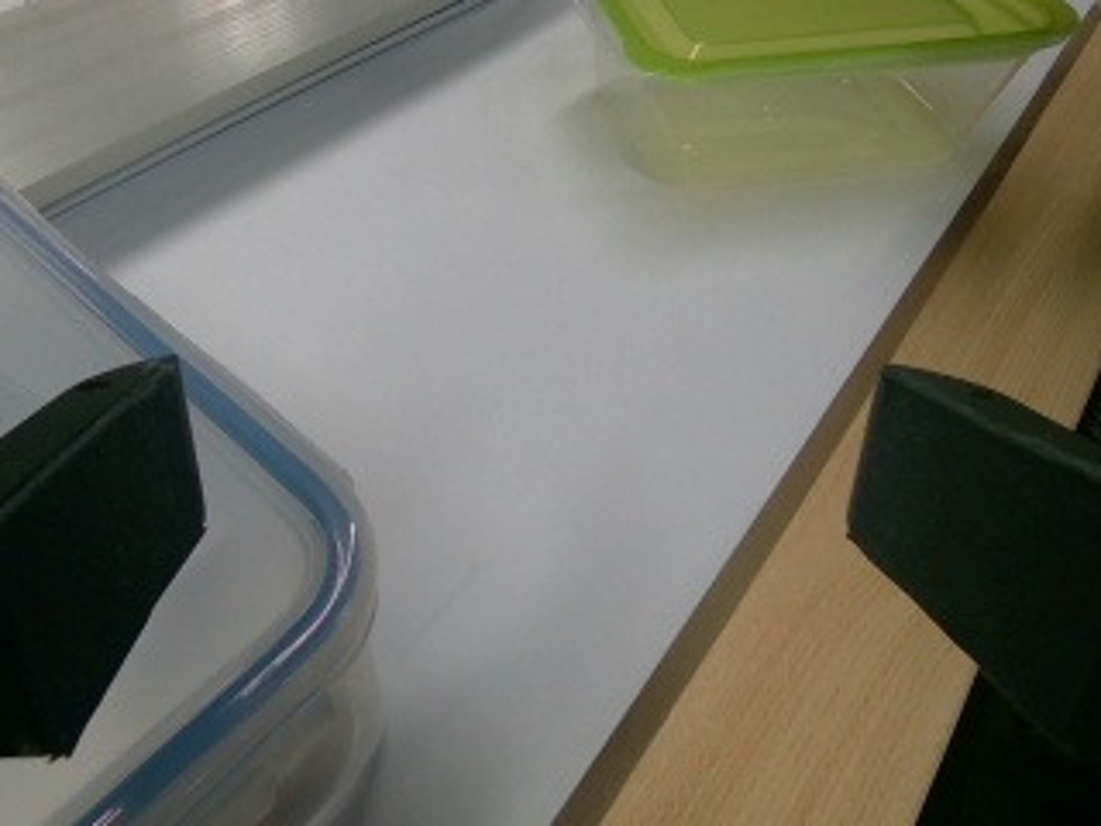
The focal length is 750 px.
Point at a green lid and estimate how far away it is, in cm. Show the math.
Pixel: (689, 39)
Edge pixels: (621, 39), (1057, 39)
Size in the image = 1057 - 621 = 436 px
Physical size ~ 14.2 cm
Depth = focal length * physical size / size in the image = 750 * 14.2 / 436 = 24.4 cm
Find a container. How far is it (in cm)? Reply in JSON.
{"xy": [703, 104], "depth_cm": 31.3}
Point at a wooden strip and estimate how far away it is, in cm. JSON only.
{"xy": [799, 724], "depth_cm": 16.7}
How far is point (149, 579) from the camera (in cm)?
8.4
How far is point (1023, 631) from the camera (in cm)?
7.2
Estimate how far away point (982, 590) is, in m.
0.08
